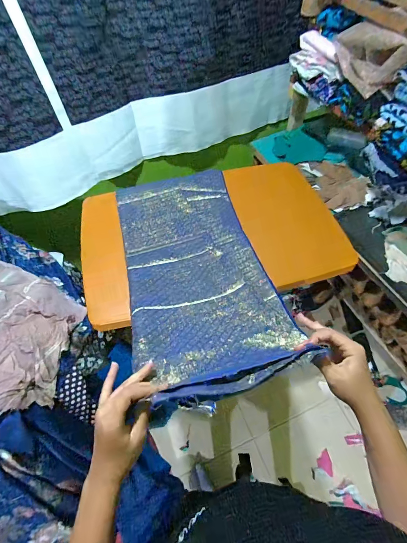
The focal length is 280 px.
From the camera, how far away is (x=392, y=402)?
4.158 ft

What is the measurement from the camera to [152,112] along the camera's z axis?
106.9 cm

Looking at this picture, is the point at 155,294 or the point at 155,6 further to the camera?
the point at 155,6

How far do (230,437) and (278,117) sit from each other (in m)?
1.440

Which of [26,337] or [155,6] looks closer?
[26,337]

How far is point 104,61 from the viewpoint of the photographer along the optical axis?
2.835ft

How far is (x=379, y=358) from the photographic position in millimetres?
1335

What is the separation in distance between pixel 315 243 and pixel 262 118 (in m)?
0.630

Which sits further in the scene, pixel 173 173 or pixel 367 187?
pixel 173 173

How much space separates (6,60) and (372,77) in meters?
0.977

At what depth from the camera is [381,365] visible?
133.5 cm

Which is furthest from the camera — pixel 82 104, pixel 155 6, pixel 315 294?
pixel 315 294

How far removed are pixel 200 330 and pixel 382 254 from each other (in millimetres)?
722

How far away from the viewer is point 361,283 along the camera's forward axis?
109.5cm

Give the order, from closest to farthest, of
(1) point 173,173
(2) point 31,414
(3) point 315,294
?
(2) point 31,414 → (1) point 173,173 → (3) point 315,294

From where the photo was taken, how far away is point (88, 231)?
0.816m

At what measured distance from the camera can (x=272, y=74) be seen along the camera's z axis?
1.159m

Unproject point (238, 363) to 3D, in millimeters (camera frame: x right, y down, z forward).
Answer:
(49, 130, 399)

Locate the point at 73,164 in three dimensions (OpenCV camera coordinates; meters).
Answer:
(-0.459, -0.377, 1.004)

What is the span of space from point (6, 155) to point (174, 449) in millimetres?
1240

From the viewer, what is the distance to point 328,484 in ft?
3.642

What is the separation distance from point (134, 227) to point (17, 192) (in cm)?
50.4

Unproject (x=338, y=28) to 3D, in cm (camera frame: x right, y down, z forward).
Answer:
(40.9, -73.3, 85.7)
